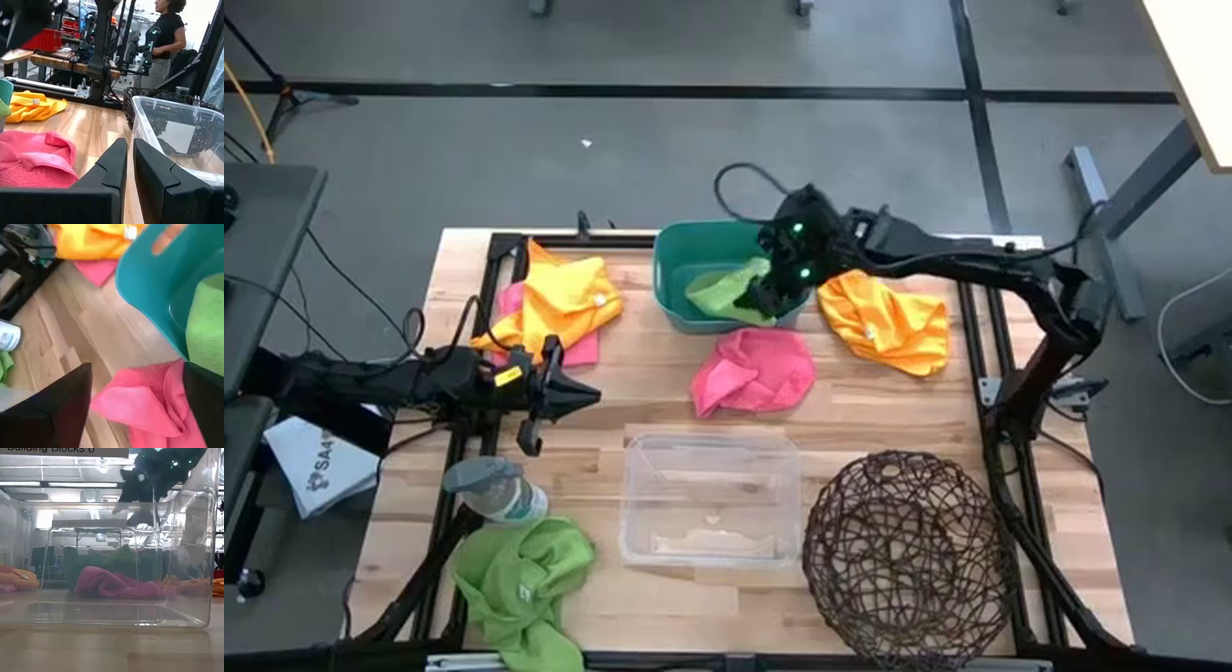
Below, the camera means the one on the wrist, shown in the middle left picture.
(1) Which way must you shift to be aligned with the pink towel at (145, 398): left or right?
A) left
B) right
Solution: B
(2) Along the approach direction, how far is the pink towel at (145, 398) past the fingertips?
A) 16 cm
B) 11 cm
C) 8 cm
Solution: B
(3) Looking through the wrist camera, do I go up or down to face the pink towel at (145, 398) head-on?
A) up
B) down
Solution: B
